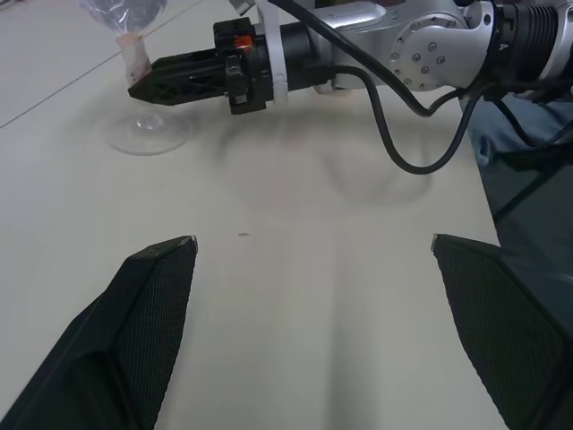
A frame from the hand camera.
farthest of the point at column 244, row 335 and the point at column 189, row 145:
point at column 189, row 145
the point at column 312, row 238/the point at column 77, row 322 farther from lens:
point at column 312, row 238
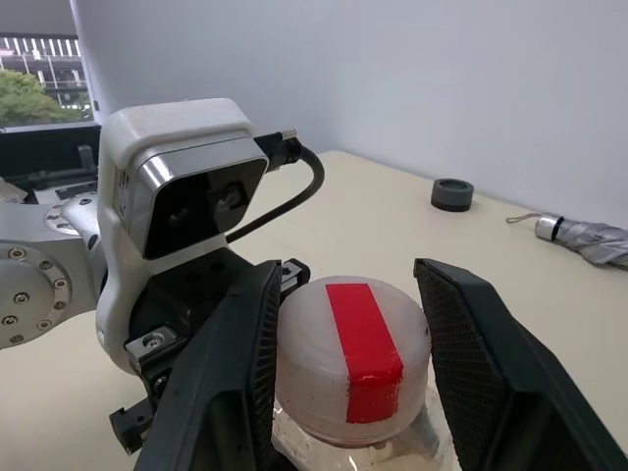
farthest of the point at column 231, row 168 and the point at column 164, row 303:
point at column 164, row 303
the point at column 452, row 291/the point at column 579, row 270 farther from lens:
point at column 579, row 270
